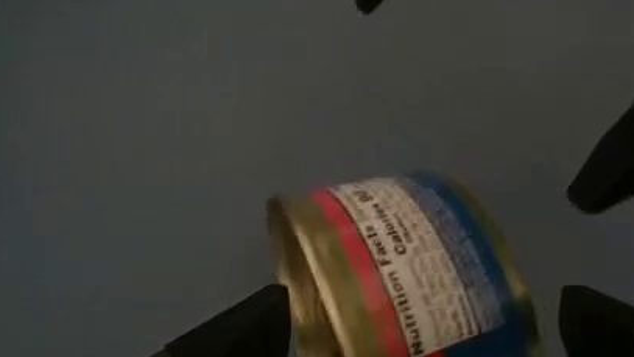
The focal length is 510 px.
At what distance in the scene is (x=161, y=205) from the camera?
0.20 m

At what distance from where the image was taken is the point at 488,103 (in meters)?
0.21

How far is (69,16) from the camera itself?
0.23 m

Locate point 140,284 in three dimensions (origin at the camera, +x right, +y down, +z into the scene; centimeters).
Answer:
(-6.1, 3.8, 18.4)

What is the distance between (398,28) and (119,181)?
5.20 inches

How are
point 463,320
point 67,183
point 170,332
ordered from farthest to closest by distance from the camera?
point 67,183, point 170,332, point 463,320

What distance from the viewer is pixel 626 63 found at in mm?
223

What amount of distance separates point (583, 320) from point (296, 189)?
125 millimetres

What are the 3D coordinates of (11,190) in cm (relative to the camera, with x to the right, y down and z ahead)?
(-10.9, 0.5, 19.8)

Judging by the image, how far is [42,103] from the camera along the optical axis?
212 millimetres

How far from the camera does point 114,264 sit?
0.19 meters

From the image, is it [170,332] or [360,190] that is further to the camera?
[170,332]

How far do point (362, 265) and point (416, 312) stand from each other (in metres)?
0.01

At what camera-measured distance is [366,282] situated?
0.10 metres

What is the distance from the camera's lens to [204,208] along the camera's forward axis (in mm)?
195

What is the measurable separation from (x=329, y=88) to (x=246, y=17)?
0.05 meters

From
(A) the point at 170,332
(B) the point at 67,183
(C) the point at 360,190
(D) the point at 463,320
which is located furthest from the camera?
(B) the point at 67,183

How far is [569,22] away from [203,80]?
169 mm

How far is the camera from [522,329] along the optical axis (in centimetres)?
10.2

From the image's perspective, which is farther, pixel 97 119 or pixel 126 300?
pixel 97 119

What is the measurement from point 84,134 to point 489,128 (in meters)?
0.16

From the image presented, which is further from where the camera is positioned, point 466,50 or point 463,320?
point 466,50

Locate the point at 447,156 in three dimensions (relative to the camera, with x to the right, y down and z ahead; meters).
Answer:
(0.054, -0.009, 0.204)
